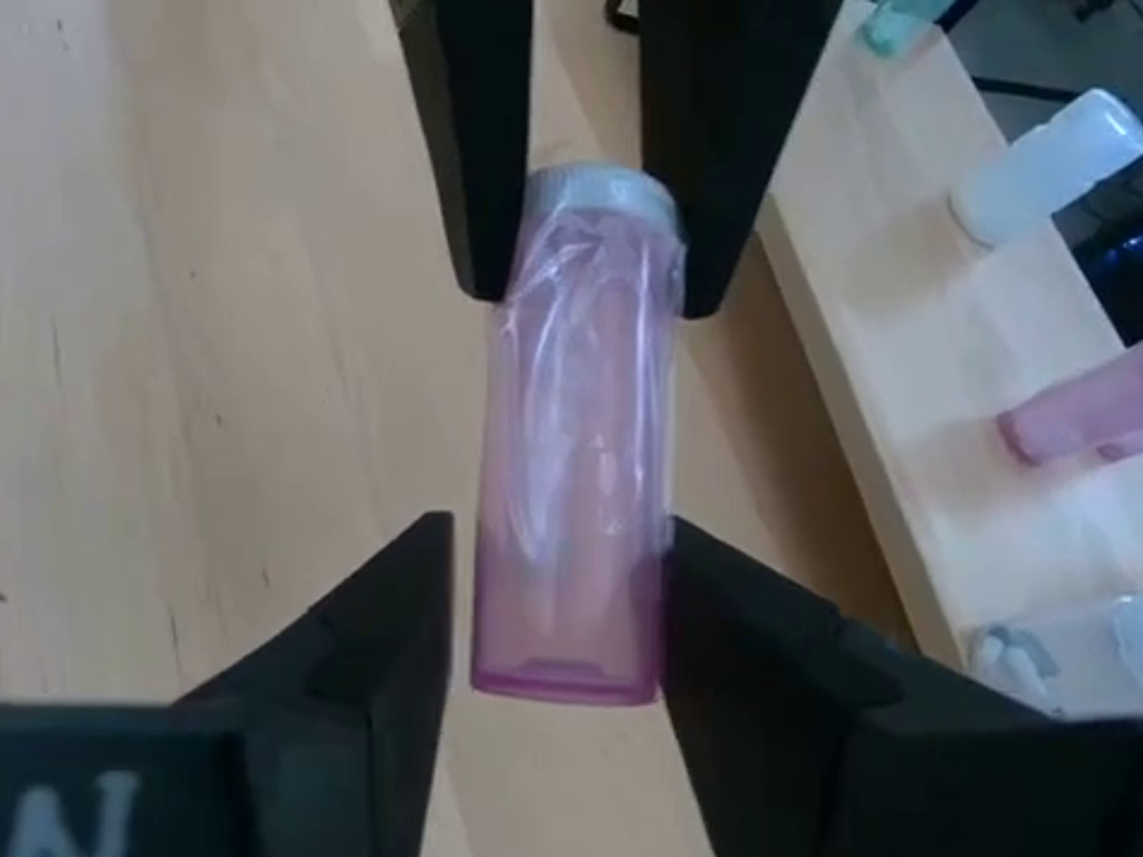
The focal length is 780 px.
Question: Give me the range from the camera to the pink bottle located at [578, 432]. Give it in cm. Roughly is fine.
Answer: 9 cm

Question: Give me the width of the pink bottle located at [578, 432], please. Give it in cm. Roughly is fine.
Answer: 2 cm

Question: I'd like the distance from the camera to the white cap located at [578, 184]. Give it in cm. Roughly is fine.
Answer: 9 cm

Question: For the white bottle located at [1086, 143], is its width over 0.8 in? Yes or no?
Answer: yes

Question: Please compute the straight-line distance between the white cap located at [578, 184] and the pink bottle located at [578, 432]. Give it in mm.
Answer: 30 mm

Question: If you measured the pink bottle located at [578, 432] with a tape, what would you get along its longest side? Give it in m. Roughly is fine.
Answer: 0.06 m

